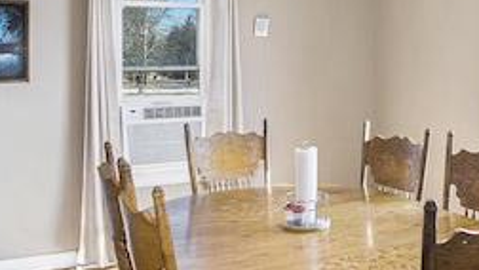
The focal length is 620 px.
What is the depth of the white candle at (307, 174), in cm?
242.3
